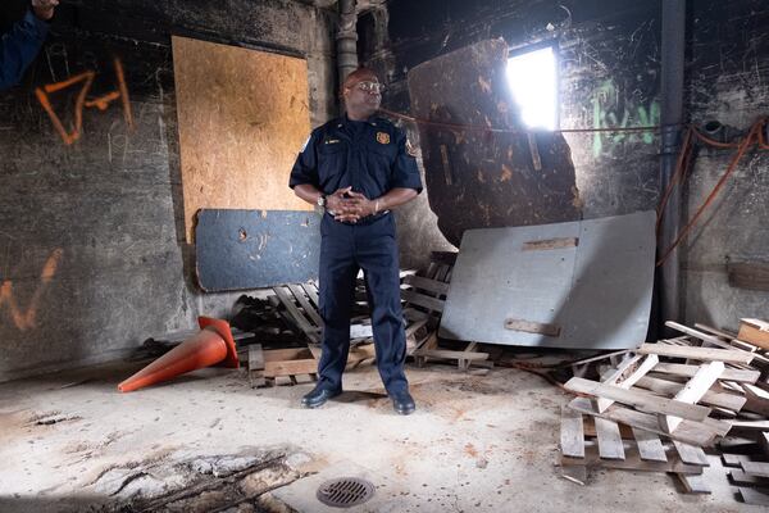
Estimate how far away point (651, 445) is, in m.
2.303
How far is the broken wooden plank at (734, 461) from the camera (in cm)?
226.2
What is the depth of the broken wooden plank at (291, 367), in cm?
374.6
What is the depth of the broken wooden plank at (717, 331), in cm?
354.6
